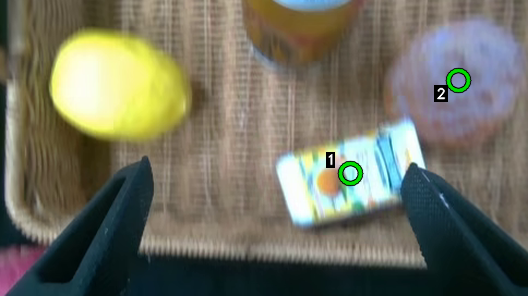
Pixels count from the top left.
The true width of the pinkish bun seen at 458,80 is 6.4 centimeters.
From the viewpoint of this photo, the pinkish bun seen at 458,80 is 18.2 centimeters away.
